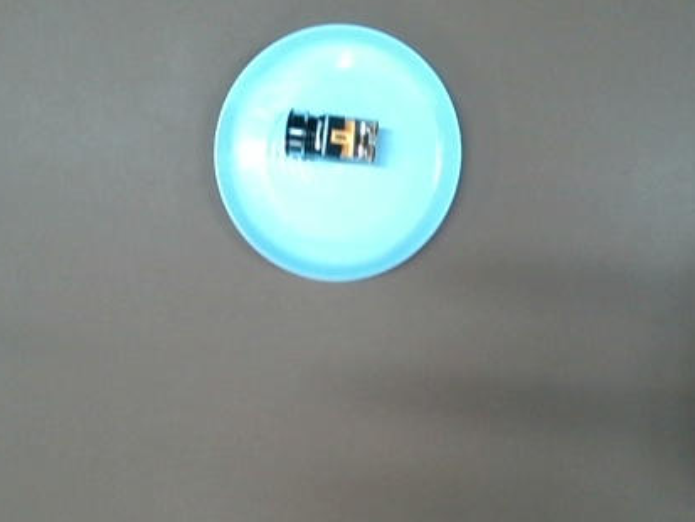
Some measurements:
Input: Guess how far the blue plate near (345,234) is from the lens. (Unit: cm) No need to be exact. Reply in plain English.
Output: Relative to the camera, the blue plate near (345,234) sits at a depth of 51 centimeters.
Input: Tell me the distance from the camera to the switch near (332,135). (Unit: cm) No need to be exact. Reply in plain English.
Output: The distance from the camera to the switch near (332,135) comes out to 47 centimeters.
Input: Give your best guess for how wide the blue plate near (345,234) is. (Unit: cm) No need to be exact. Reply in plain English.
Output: The physical width of the blue plate near (345,234) comes out to 19 centimeters.
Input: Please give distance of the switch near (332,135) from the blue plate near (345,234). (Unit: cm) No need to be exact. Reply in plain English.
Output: A string stretched from the switch near (332,135) to the blue plate near (345,234) would measure 8 centimeters.
